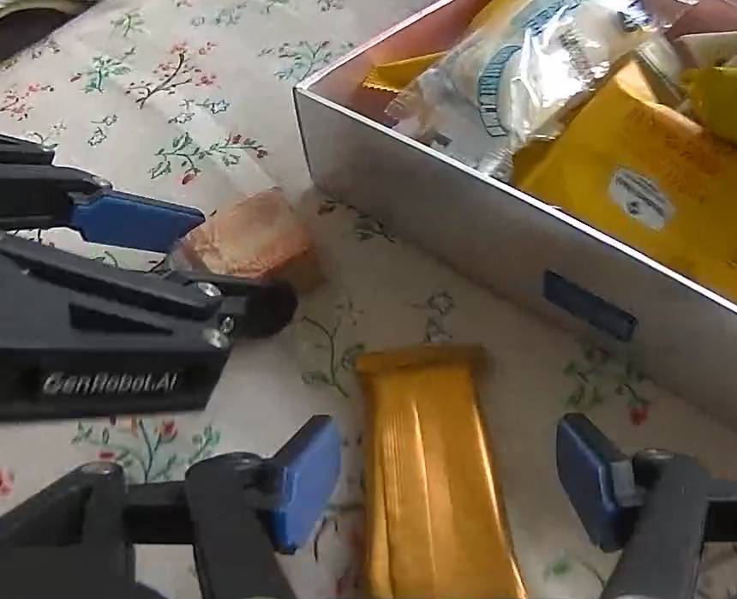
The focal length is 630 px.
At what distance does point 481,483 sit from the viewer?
14.9 cm

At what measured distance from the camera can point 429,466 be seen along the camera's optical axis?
15.2 centimetres

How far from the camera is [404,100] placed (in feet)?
0.68

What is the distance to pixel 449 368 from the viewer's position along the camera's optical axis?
183mm

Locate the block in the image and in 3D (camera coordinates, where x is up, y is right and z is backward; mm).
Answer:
(254, 233), at (22, -38, -209)

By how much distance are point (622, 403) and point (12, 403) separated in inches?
6.19

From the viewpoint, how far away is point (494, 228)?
185 millimetres

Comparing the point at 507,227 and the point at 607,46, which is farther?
the point at 607,46

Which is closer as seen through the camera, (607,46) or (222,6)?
(607,46)

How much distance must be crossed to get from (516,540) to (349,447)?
5.2 cm

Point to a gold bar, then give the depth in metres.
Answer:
[436,470], 0.151 metres

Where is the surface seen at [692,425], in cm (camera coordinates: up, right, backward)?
(-3.8, 9.4, -16.6)

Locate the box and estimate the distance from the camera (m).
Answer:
(452,221), 0.197 m

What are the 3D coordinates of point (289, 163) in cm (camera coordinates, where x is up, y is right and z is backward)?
(5.6, -3.3, -25.9)

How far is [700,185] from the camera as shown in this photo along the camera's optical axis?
163 millimetres

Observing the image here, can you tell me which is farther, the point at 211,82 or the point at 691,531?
the point at 211,82

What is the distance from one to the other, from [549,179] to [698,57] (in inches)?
4.26

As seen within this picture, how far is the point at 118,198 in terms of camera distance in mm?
189

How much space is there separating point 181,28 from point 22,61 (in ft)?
0.36

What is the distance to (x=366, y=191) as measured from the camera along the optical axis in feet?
0.73
